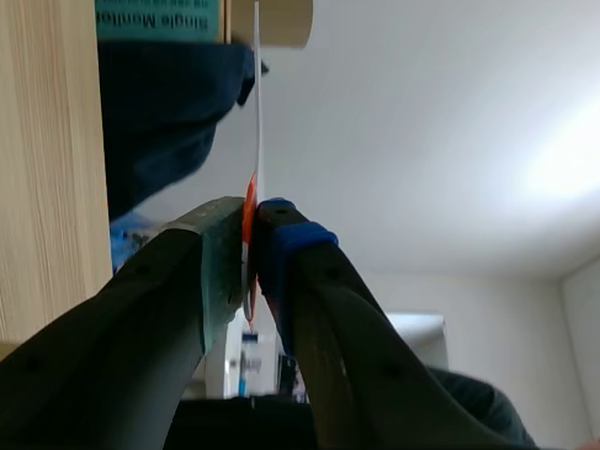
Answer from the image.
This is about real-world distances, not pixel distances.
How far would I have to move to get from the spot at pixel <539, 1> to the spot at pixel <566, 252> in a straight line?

1.51 meters.

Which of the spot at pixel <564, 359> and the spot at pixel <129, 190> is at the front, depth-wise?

The spot at pixel <129, 190>.

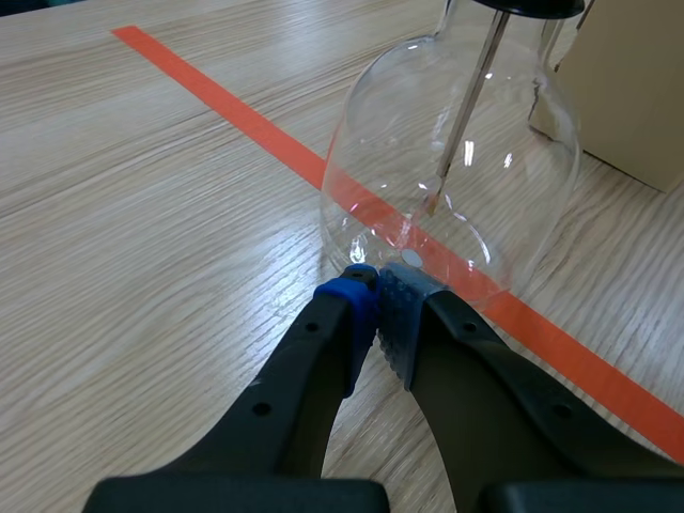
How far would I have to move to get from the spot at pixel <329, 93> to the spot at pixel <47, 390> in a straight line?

0.24 meters.

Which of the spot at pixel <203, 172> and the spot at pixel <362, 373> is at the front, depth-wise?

The spot at pixel <362, 373>.

